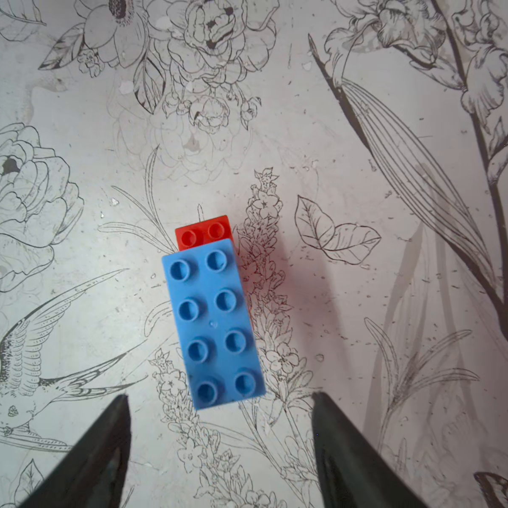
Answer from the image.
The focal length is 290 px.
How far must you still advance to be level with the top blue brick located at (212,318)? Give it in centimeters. 3.5
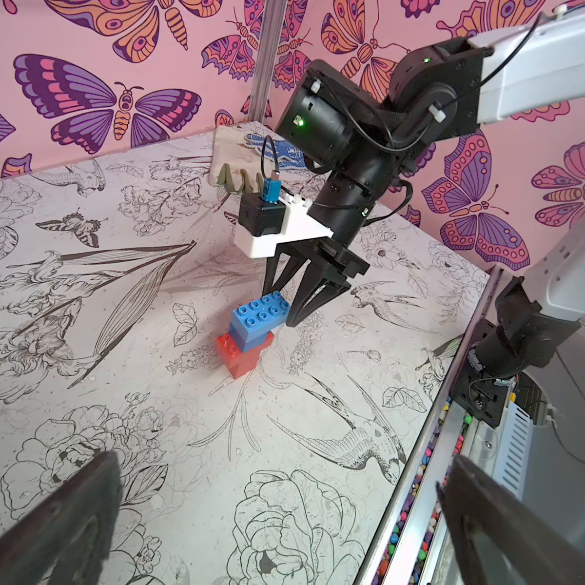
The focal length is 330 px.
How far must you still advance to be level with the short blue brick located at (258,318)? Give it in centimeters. 24.1
